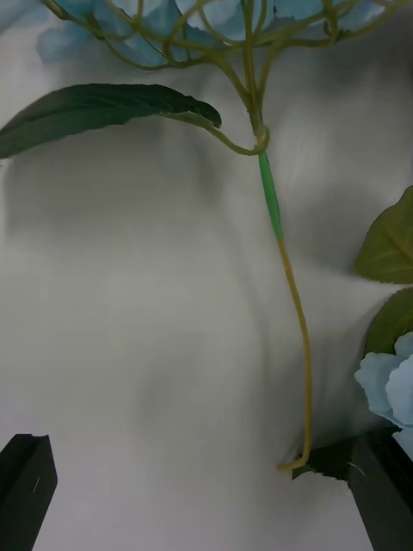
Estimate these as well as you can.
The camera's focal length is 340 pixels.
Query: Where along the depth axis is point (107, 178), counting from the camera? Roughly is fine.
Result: 155 millimeters
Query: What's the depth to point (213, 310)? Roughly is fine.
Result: 169 millimeters
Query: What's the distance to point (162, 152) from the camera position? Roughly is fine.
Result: 153 millimeters
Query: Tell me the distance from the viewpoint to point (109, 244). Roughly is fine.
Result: 161 millimeters
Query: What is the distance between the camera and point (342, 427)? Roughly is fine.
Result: 187 millimeters
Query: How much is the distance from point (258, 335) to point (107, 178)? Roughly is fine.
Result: 106 millimeters
